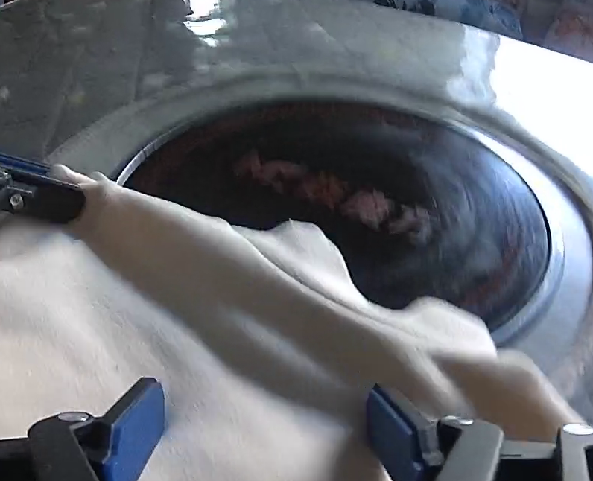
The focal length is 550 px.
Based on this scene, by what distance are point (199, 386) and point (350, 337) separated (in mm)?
52

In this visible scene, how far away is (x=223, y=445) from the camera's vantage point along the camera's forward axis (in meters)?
0.14

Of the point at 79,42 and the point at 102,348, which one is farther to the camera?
the point at 79,42

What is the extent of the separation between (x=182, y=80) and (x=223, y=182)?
141 millimetres

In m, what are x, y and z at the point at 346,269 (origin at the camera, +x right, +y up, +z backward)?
(0.022, -0.013, -0.242)

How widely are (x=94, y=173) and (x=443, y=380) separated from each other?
226 millimetres

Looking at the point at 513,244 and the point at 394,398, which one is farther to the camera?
the point at 513,244

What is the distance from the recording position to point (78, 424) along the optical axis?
91mm

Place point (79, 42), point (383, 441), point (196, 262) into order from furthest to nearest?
point (79, 42) > point (196, 262) > point (383, 441)

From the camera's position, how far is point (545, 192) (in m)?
0.29

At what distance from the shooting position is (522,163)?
0.32m

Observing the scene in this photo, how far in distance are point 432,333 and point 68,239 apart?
0.508 ft

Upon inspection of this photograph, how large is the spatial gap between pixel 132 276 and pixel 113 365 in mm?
48

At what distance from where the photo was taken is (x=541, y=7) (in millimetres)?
1539

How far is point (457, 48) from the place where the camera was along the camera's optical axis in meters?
0.47

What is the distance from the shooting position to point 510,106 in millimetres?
378

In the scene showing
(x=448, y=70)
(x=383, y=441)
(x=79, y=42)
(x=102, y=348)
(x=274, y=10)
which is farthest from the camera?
(x=274, y=10)

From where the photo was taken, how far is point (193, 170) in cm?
30.5

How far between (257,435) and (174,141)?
229 millimetres

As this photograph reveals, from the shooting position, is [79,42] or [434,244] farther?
[79,42]

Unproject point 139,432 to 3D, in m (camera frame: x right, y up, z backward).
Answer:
(-0.032, -0.039, -0.105)

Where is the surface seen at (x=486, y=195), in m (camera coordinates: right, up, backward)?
(0.105, 0.025, -0.291)

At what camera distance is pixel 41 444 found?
79 mm
